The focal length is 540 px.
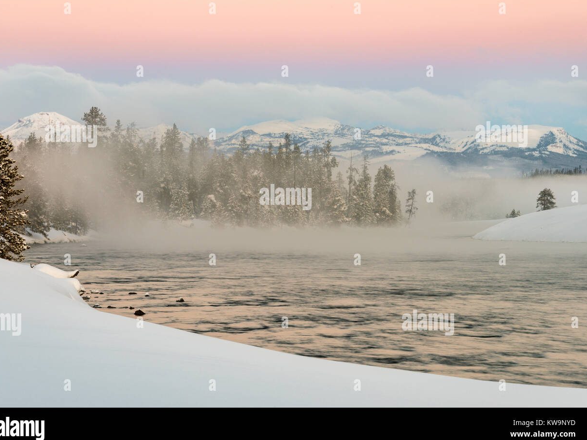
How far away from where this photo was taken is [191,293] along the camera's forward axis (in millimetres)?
25761

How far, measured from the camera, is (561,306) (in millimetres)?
22435

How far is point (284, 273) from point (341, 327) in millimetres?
19533

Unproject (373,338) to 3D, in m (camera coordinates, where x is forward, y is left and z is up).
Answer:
(16.04, -2.38, -3.52)

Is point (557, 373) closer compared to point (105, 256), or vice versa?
point (557, 373)

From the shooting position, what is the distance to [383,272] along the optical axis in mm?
38509

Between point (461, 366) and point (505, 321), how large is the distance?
711cm

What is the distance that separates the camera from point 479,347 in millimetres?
14869

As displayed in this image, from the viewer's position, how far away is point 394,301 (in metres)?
24.0

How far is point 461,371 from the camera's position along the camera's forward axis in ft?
40.5

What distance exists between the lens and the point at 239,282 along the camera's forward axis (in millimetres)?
31163

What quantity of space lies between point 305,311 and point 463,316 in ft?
19.4

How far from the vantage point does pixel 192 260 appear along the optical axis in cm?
4937

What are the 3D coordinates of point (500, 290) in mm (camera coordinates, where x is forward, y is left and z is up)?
(28040, -10731, -3630)

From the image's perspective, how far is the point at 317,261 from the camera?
49.2m

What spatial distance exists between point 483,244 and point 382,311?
63268 mm

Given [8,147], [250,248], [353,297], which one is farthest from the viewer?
[250,248]

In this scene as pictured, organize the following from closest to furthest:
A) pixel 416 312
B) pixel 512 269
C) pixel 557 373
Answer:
pixel 557 373, pixel 416 312, pixel 512 269

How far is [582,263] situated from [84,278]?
3742 centimetres

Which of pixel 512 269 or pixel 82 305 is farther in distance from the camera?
pixel 512 269

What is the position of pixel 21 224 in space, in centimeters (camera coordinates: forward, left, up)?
(3133, 1595, -26)
